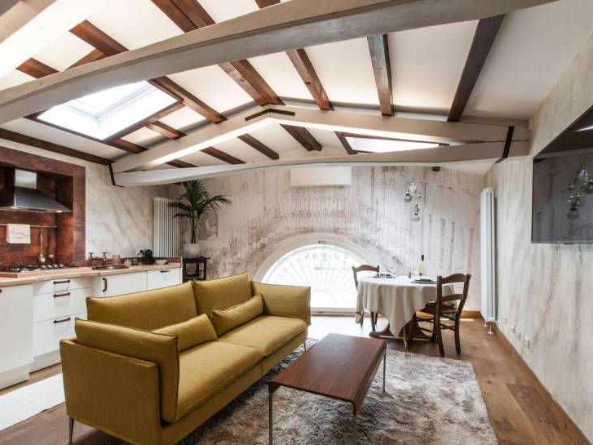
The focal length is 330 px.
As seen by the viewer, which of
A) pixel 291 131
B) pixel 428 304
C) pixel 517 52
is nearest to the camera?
pixel 517 52

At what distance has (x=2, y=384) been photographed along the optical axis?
273cm

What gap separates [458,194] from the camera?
207 inches

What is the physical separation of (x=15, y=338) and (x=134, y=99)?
263 centimetres

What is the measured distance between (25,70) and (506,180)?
16.0ft

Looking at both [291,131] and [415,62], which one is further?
[291,131]

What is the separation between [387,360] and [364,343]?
2.83ft

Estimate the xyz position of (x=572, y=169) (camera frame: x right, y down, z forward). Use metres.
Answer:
(1.64, -0.31, 1.96)

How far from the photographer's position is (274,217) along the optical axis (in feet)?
19.7

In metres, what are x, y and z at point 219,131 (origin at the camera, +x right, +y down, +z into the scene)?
(-0.97, -1.15, 4.09)

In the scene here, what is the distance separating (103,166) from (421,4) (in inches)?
188

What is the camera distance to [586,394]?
1.90 metres

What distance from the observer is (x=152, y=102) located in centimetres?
364

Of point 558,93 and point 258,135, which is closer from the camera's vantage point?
point 558,93

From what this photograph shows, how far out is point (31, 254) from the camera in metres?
4.01

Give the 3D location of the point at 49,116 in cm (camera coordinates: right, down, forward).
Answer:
(-263, -113, 343)

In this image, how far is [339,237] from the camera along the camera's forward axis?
5.71m

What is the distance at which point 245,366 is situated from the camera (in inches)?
92.8

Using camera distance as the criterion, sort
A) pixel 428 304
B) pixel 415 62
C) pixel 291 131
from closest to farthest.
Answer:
pixel 415 62 → pixel 428 304 → pixel 291 131

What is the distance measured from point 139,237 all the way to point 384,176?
4213mm

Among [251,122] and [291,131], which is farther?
[291,131]

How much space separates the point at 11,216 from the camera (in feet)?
12.3

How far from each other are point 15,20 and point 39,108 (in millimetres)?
515
